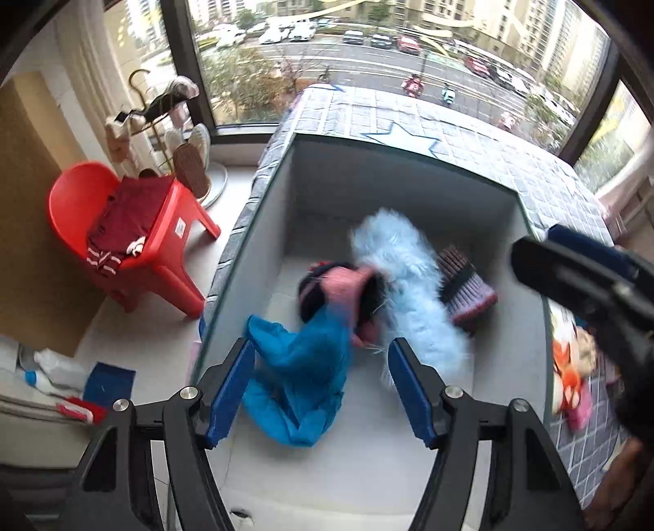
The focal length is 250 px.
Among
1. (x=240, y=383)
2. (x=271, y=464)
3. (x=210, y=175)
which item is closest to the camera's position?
(x=240, y=383)

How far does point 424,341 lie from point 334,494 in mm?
143

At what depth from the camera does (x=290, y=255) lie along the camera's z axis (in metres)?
0.24

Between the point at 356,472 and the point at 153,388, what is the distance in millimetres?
841

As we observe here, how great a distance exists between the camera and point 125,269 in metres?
0.53

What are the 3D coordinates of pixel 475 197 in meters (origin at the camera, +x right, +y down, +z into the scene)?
(0.134, -0.072, 0.180)

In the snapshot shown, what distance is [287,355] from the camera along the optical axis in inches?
5.95

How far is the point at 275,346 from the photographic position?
0.15 metres

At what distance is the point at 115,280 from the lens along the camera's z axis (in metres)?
0.55

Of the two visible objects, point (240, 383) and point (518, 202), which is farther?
point (518, 202)

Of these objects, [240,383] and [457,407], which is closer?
[457,407]

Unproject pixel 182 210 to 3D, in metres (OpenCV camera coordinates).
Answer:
(-0.416, -0.211, 0.659)

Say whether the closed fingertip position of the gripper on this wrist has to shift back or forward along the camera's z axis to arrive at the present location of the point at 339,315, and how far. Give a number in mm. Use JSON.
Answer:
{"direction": "forward", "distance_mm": 32}

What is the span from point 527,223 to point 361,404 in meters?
0.20

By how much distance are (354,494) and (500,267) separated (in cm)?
23.2

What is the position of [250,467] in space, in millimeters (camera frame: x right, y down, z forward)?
(-57, 153, 157)

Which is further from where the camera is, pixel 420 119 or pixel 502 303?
pixel 420 119

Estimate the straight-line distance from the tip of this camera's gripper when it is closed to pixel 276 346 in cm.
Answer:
3.7

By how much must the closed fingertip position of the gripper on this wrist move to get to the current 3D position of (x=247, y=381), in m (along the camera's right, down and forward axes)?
(-0.031, 0.009, -0.031)

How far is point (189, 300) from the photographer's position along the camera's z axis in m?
0.73

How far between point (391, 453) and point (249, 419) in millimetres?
119

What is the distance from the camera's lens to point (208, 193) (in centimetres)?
98.3

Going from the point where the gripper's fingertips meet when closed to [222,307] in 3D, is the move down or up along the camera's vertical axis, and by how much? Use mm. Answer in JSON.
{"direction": "up", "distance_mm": 21}

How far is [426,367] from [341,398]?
3.93 inches

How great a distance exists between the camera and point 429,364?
0.15m

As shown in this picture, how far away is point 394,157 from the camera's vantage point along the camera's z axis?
0.578ft

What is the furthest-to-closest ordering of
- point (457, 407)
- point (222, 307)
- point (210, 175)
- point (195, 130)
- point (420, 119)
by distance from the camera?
point (210, 175) > point (195, 130) > point (420, 119) > point (222, 307) > point (457, 407)
